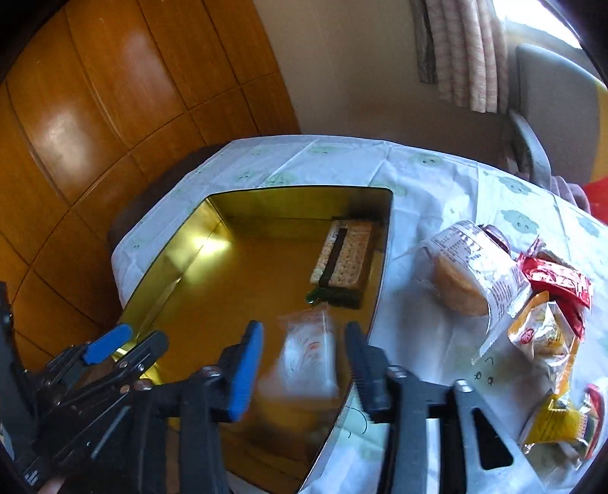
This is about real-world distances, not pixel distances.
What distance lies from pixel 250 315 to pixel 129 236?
1.610 feet

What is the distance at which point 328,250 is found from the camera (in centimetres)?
23.7

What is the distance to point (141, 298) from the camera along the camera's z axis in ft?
0.84

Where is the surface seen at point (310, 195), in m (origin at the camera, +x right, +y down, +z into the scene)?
(0.009, -0.084, 0.272)

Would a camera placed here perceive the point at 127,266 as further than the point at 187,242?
Yes

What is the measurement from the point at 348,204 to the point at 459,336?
0.602ft

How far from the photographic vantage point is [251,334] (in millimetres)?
104

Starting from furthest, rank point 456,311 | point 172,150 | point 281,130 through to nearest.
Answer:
point 281,130 > point 172,150 > point 456,311

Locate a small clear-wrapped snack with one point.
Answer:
(310,352)

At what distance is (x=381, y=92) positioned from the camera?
1006 millimetres

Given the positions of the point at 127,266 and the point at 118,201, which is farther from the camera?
the point at 118,201

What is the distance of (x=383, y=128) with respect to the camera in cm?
119.0

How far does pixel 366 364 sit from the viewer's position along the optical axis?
0.09 meters

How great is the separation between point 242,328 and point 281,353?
0.05 meters

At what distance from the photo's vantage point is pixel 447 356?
0.520 feet

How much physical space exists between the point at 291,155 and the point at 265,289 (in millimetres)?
331

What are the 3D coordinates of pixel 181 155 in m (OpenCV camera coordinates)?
(-0.653, -0.590, 1.039)

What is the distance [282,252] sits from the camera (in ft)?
0.93
